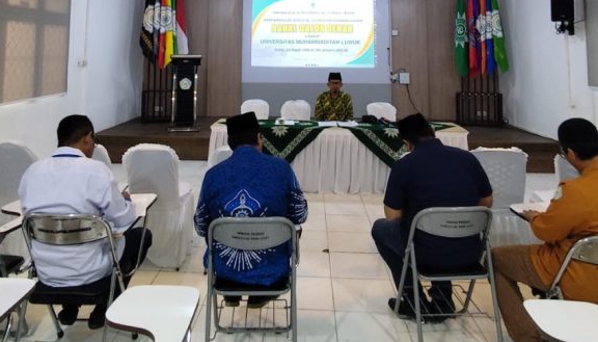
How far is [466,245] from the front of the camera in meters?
2.03

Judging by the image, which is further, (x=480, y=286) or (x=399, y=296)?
(x=480, y=286)

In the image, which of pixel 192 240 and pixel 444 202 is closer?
pixel 444 202

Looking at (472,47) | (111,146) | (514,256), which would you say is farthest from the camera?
(472,47)

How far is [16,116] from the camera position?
14.1 ft

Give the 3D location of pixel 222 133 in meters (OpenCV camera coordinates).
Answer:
(-0.85, -0.41, 4.69)

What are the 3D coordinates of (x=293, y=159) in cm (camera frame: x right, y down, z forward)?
(-7, -12, 459)

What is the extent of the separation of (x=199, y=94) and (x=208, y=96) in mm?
165

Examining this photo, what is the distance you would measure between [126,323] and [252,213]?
2.34 ft

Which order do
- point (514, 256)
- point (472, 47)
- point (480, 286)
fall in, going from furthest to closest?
point (472, 47) > point (480, 286) > point (514, 256)

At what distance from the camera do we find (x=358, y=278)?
2870mm

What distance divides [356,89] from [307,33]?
1346 mm

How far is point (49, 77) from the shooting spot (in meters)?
4.86

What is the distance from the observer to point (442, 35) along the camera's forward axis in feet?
26.1

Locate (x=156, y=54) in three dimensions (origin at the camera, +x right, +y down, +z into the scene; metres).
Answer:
(-2.49, -2.02, 7.27)

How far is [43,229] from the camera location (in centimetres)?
162

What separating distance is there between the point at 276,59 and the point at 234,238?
6.59 meters

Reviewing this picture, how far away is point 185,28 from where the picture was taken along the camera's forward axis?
25.2ft

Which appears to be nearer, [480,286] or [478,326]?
[478,326]

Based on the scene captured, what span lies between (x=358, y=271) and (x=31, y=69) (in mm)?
4088

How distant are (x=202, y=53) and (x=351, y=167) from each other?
15.2 feet

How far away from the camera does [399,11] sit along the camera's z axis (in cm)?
787

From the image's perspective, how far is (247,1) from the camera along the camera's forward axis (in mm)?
7871
